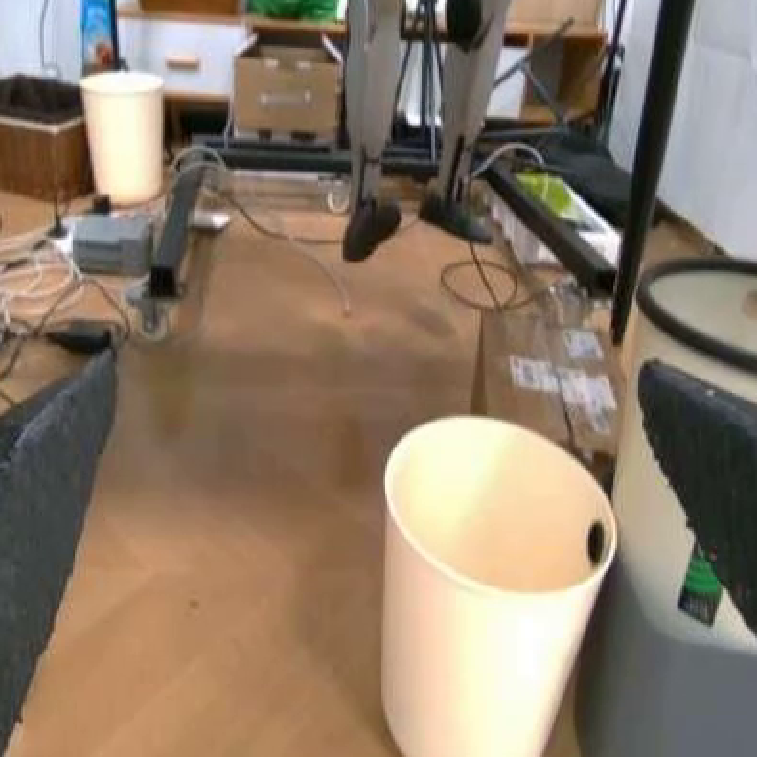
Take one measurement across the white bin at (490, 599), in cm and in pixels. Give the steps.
True size ~ 19.2 cm
Endpoints: (385, 597), (592, 601)
Size in the image = sqrt((592 - 385)**2 + (601 - 597)**2) = 207 px
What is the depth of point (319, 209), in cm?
202.9
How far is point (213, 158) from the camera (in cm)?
191.4
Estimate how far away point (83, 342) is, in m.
1.30
